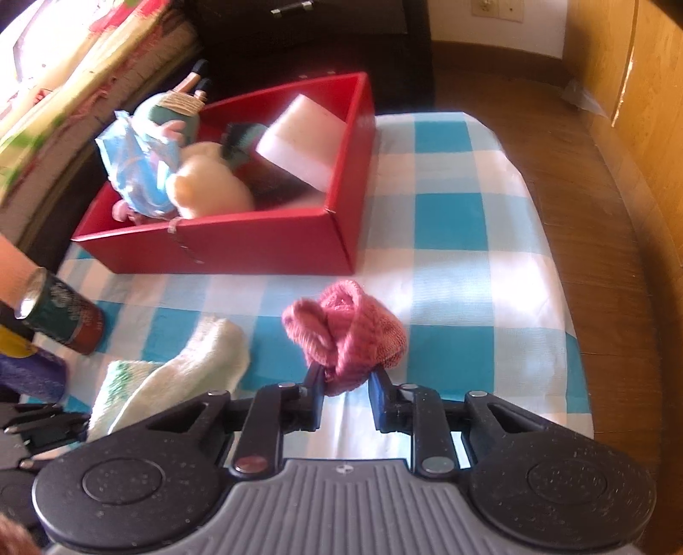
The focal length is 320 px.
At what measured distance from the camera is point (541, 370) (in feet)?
0.559

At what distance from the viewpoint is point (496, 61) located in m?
0.752

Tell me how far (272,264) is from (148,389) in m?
0.125

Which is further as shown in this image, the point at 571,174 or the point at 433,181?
the point at 571,174

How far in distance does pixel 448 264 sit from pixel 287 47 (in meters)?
0.685

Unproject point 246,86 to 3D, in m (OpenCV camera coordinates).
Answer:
(-0.257, -0.556, 0.677)

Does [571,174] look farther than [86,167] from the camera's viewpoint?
Yes

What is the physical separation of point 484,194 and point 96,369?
0.396m

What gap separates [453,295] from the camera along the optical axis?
20.6 centimetres

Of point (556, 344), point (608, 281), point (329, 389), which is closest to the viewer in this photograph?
point (329, 389)

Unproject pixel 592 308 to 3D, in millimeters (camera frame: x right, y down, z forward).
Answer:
(423, 20, 421)

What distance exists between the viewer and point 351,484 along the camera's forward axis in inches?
2.04

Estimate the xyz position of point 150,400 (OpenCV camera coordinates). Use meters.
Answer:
(-0.118, 0.063, 0.160)

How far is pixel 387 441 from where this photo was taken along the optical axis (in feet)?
0.574

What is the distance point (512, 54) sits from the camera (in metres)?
0.708

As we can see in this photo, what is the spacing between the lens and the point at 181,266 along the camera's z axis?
25.6cm

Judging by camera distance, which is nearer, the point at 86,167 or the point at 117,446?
the point at 117,446

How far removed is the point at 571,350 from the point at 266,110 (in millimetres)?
356

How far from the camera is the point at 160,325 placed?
249mm

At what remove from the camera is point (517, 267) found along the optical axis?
20.2 cm

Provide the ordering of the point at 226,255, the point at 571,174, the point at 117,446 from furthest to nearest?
the point at 571,174, the point at 226,255, the point at 117,446

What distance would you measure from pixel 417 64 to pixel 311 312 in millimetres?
698

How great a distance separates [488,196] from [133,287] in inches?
13.71
